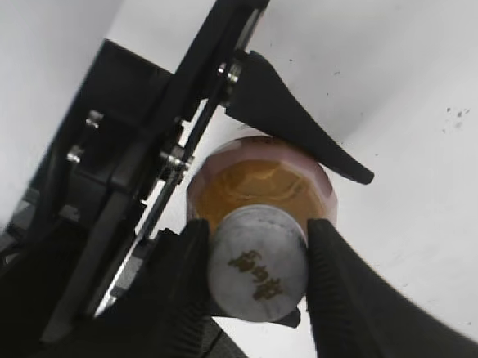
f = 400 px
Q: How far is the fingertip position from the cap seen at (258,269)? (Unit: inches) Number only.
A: 0.6
